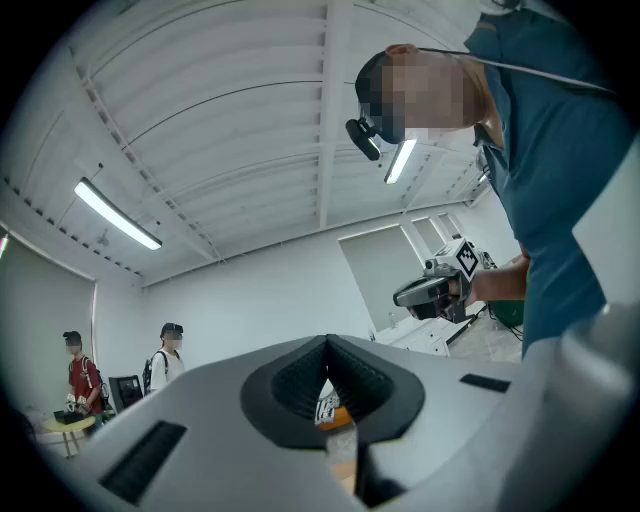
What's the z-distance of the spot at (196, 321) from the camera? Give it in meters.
About 1.94 m.
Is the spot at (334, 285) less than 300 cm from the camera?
Yep
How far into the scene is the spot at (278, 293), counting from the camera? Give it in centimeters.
I'd say 223 cm.
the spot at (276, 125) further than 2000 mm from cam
Nope
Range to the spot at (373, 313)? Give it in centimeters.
224 cm.
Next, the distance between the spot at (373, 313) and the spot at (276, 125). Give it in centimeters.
267 cm
